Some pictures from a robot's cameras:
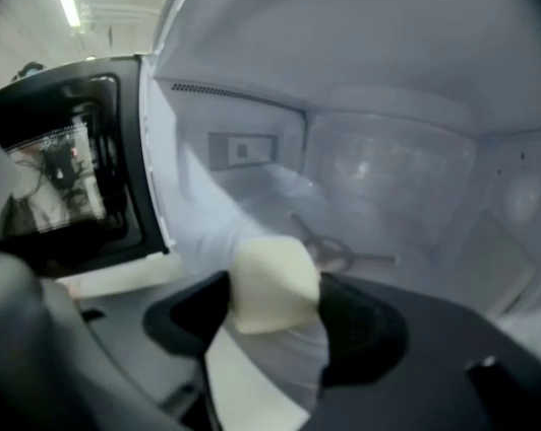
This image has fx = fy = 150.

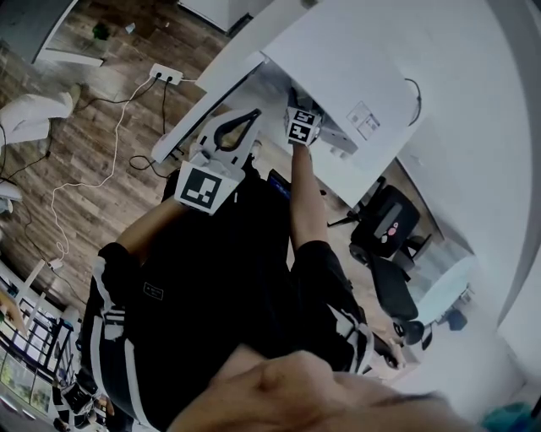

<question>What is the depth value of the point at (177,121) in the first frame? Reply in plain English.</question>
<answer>That's 0.126m.</answer>
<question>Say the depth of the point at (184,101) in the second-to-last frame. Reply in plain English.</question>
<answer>It's roughly 0.120m from the lens.</answer>
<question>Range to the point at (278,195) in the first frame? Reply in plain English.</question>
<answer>Approximately 0.295m.</answer>
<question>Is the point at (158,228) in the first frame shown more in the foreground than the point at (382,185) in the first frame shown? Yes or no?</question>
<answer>yes</answer>
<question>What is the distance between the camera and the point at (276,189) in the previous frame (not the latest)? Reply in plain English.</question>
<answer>The camera is 0.300m from the point at (276,189) in the previous frame (not the latest).</answer>
